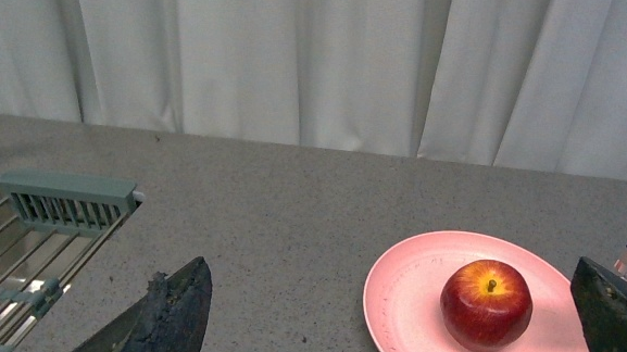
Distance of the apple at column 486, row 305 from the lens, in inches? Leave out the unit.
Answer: 14.7
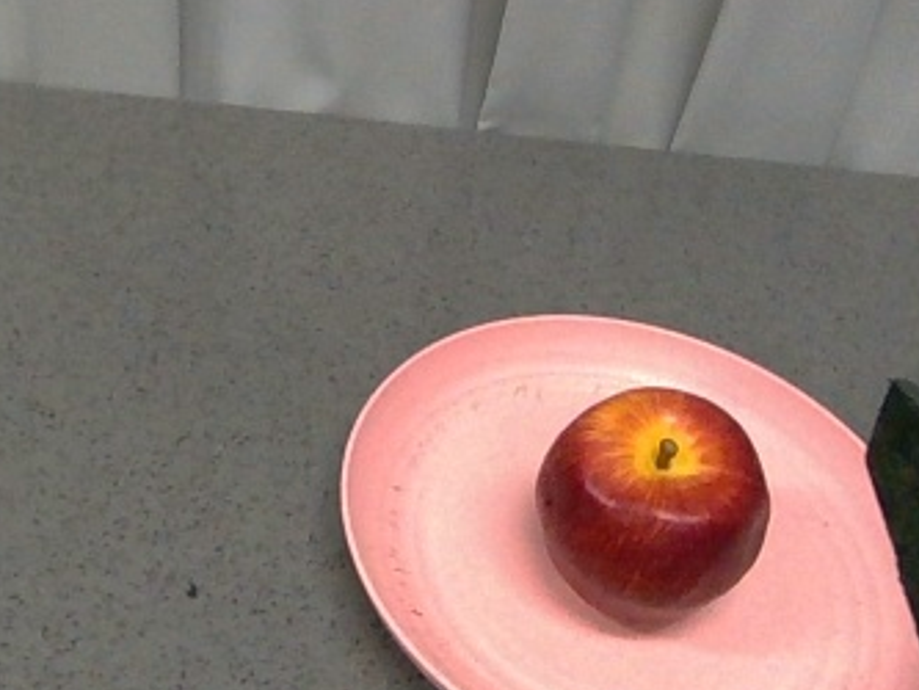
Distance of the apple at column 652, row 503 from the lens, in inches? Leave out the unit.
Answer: 14.8
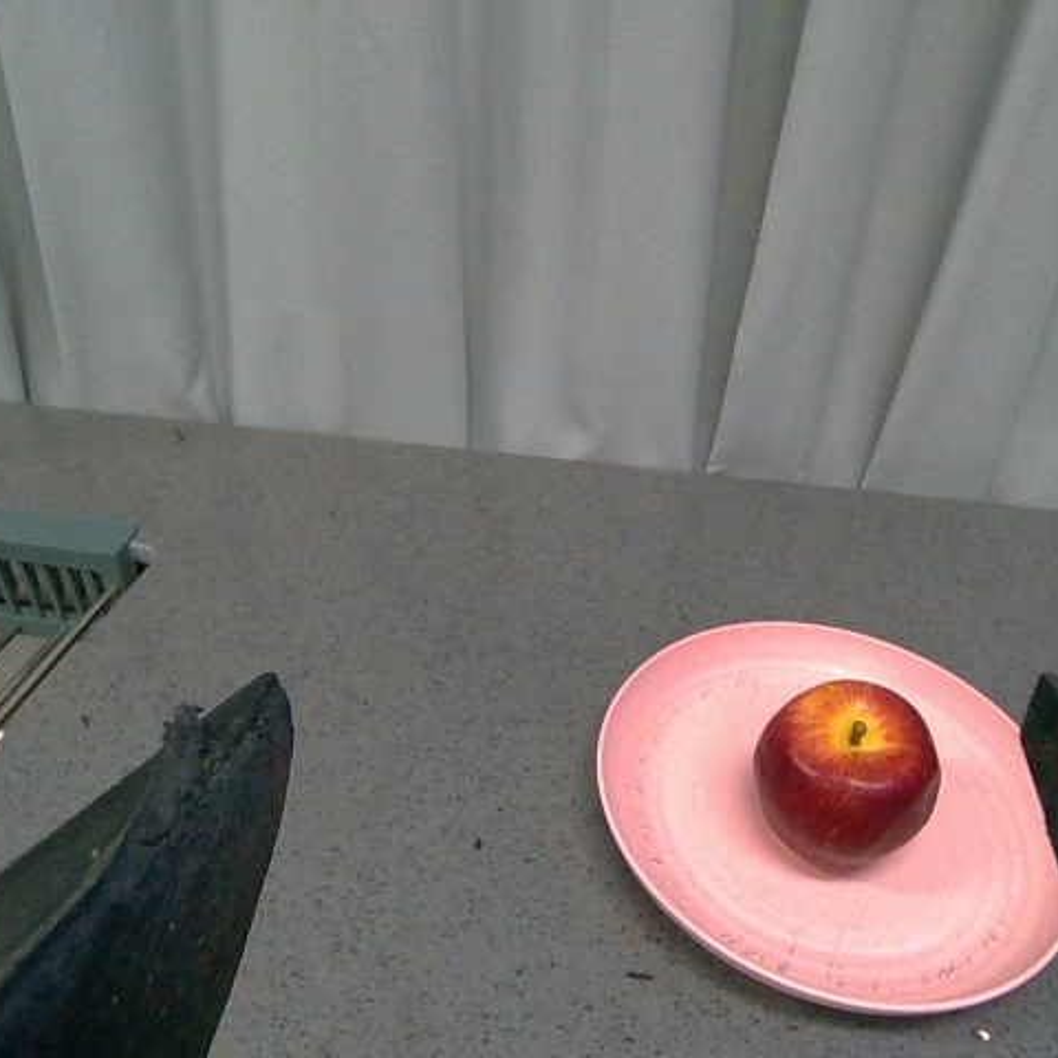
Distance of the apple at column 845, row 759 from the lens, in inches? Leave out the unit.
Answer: 14.9
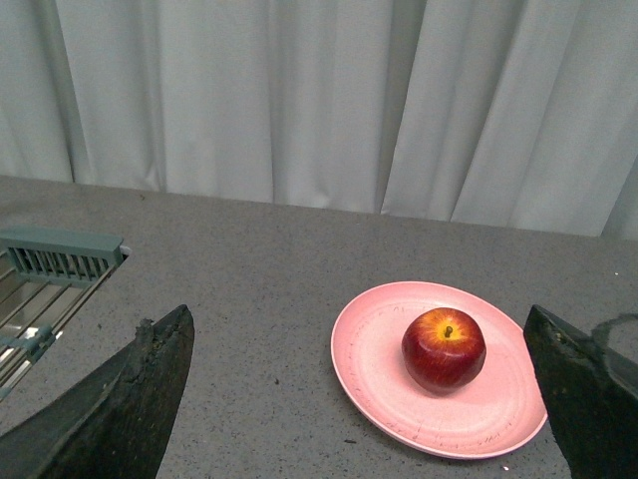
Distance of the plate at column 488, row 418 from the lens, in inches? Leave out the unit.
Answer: 15.3
